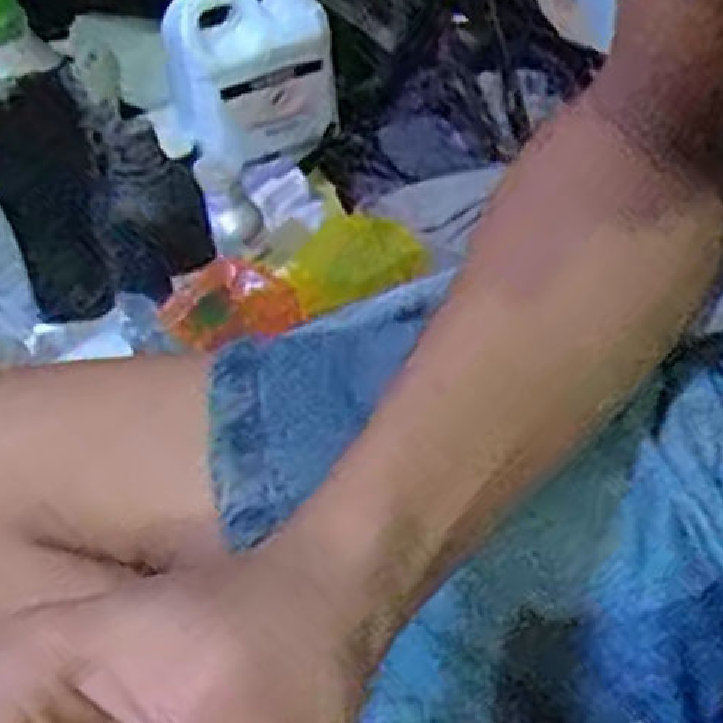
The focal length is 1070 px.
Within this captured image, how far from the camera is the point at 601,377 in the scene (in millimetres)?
352

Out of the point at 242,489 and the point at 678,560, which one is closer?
the point at 678,560

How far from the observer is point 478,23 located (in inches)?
40.74

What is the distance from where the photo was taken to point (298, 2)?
0.88 meters

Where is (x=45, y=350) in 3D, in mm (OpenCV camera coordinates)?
(-233, -7, 800)

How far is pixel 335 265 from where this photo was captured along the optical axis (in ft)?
2.11

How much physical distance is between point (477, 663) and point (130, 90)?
72.7cm

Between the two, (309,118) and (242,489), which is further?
(309,118)

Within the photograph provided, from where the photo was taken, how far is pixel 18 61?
0.74 m

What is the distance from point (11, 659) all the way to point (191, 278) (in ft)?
1.38

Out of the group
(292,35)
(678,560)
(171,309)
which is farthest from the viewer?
(292,35)

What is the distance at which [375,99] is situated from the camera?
1015mm

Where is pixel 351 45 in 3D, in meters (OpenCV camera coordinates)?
(-0.008, -0.277, 0.982)

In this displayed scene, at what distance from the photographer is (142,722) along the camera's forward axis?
22.0cm

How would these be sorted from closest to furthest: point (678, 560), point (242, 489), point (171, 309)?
point (678, 560)
point (242, 489)
point (171, 309)

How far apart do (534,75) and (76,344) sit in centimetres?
46.1

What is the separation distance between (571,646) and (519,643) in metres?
0.02

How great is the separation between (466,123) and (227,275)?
0.38m

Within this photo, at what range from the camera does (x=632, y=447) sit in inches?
15.23

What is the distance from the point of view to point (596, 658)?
1.165ft

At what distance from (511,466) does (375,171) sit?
60.6 cm

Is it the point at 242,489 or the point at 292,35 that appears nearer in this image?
the point at 242,489

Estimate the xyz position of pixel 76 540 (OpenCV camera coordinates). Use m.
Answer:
(-0.113, 0.072, 0.423)
